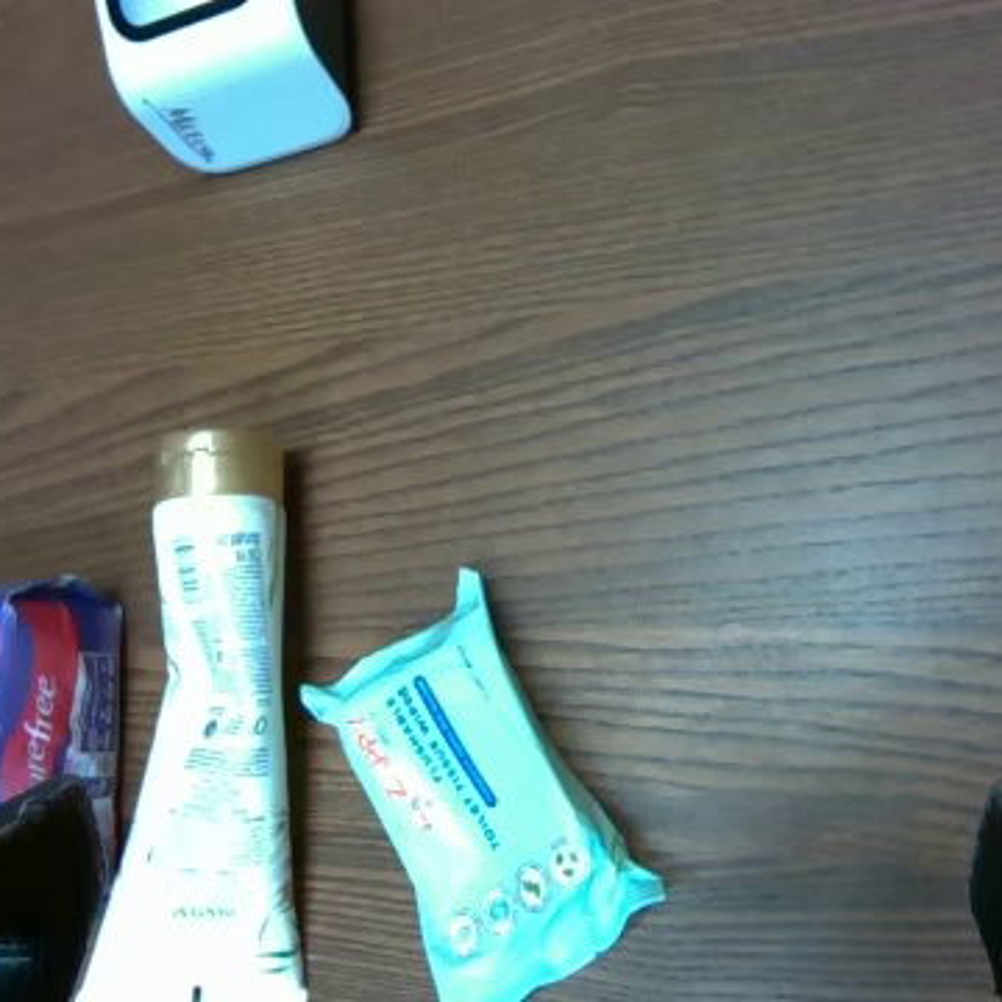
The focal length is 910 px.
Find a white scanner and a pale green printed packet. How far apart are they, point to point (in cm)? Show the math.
White scanner: pixel (226, 68), depth ≈ 35.3 cm
Pale green printed packet: pixel (530, 880), depth ≈ 27.9 cm
Offset in the image plane ≈ 31.1 cm
Depth offset = 35.3 − 27.9 = 7.4 cm
Straight-line distance = √(offset in the image plane² + depth offset²) = √(31.1² + 7.4²) = 32.0 cm
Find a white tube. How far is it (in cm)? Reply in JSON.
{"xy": [196, 944], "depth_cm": 30.9}
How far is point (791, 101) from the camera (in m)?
0.33
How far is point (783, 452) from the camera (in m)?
0.31
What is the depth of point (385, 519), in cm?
35.2
